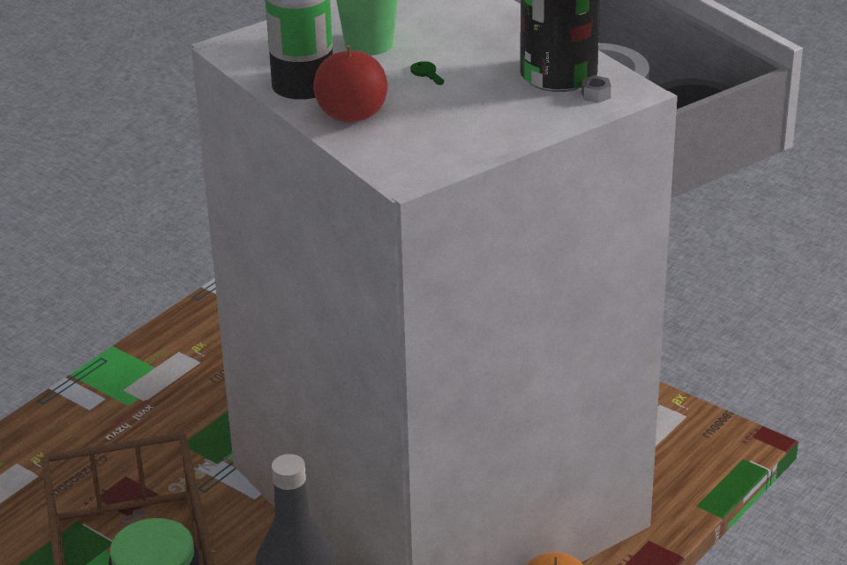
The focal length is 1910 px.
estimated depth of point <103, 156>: 14.6 feet.
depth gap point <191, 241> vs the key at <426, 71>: 7.5 feet.
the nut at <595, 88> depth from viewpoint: 5.8 feet.
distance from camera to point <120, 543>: 6.2 feet.
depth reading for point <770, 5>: 16.4 feet.
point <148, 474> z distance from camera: 7.2 feet.
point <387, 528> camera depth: 6.2 feet.
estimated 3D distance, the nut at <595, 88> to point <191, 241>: 8.0 feet.
